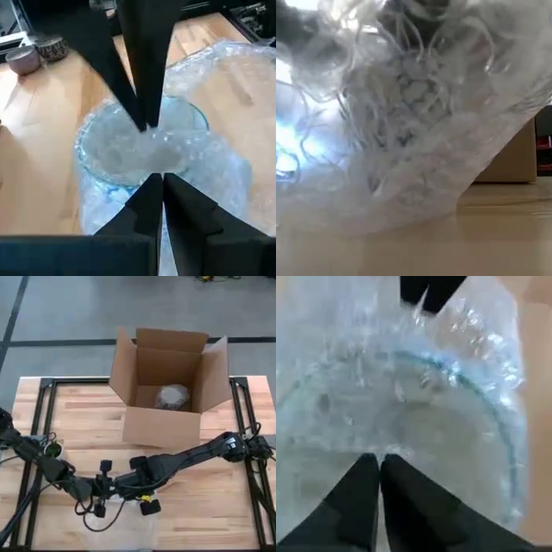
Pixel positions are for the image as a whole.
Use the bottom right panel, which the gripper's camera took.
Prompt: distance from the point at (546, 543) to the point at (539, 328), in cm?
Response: 12.4 centimeters.

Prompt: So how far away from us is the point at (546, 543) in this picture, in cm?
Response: 22.8 centimeters.

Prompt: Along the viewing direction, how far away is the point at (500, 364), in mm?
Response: 203 millimeters.

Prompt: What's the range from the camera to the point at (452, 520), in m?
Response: 0.068 meters.

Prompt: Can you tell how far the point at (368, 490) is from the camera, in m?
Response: 0.079 meters.

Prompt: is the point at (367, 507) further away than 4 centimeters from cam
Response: Yep.

